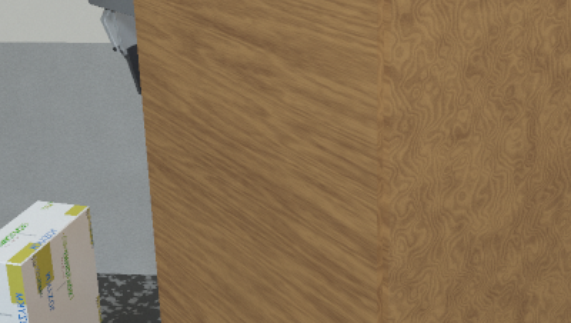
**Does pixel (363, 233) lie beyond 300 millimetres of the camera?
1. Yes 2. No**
1

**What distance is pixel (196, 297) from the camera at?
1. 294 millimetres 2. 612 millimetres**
2

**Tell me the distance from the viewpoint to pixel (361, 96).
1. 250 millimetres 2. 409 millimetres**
2

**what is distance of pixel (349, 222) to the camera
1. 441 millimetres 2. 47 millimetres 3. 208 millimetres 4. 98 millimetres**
1

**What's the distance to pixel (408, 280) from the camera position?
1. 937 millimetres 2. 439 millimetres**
2

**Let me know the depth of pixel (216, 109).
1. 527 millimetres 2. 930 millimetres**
1

